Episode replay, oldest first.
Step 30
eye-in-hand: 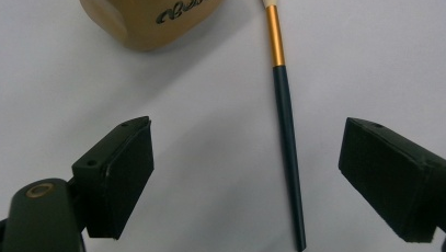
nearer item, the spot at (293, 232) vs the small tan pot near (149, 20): The small tan pot near (149, 20)
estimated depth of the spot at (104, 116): 5.5 inches
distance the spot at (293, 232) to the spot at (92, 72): 6.0 inches
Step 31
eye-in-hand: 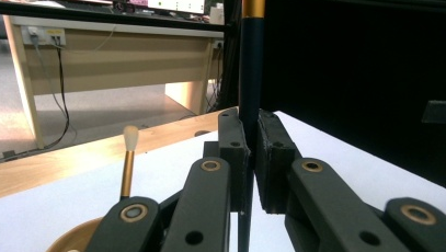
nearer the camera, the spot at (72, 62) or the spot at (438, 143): The spot at (438, 143)
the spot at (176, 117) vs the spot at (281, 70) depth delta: 28.1 inches
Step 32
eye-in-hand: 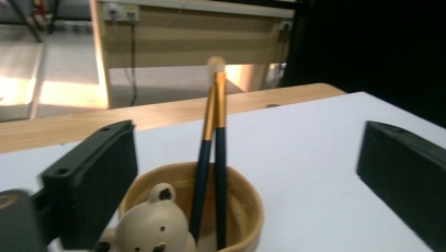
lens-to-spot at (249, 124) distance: 14.1 inches
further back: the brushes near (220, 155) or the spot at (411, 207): The brushes near (220, 155)
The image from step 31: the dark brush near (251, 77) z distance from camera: 3.7 inches
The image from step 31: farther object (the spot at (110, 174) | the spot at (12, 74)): The spot at (12, 74)
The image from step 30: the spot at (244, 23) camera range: 5.6 inches
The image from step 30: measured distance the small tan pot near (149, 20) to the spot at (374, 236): 6.8 inches
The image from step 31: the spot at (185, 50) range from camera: 67.8 inches
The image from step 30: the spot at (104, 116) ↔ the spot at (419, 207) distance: 5.8 inches
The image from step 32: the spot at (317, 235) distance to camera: 8.3 inches
